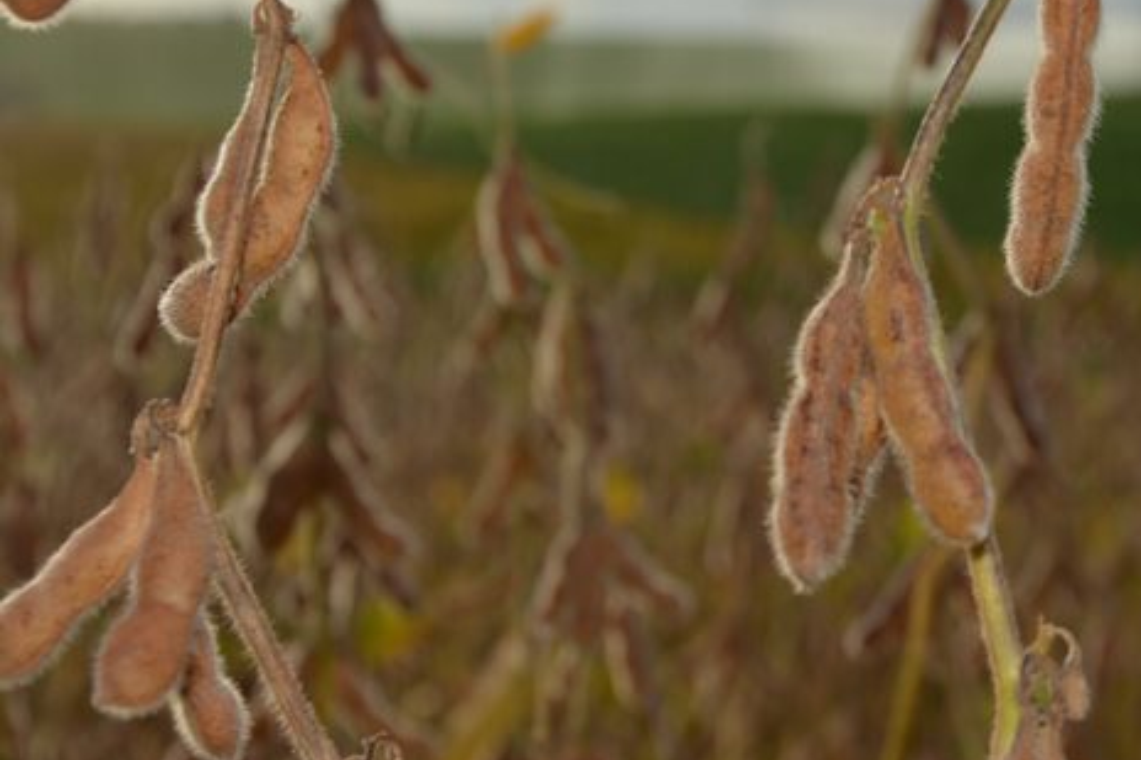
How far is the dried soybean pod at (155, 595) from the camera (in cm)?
43.4
